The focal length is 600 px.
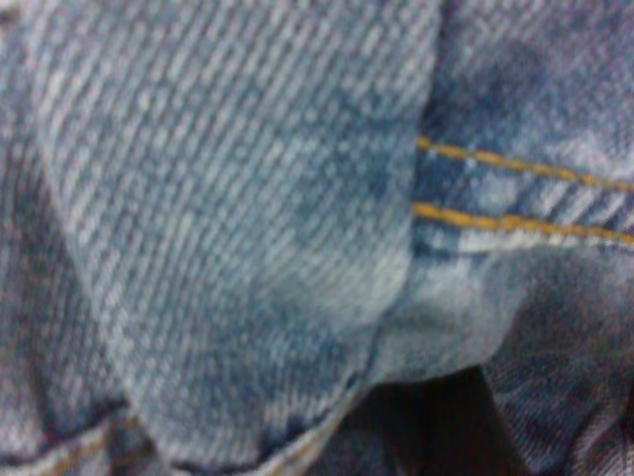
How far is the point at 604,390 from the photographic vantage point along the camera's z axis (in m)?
0.108

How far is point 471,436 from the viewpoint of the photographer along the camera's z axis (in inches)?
3.53

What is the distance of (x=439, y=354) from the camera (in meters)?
0.090

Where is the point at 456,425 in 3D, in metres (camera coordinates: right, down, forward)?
(0.020, 0.027, 0.092)

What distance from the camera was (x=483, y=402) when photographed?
9.1 cm

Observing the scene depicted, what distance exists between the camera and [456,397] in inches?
3.72

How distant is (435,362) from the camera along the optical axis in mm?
90

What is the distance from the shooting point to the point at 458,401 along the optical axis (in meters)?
0.094

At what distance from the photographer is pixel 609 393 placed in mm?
108

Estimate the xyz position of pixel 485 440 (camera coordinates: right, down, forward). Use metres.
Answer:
(0.023, 0.028, 0.088)

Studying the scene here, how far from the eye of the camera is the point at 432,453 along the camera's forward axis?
86 millimetres
